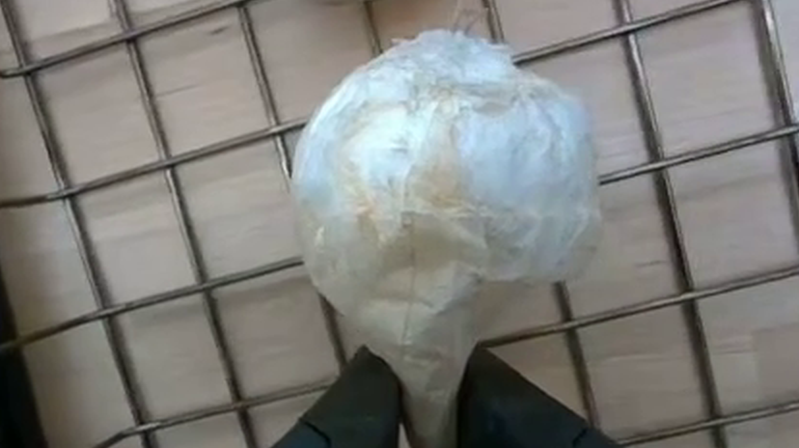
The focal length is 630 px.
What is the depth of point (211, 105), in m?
0.150
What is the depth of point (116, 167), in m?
0.155
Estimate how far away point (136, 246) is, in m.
0.158
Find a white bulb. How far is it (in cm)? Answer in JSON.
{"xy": [444, 186], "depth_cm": 7.8}
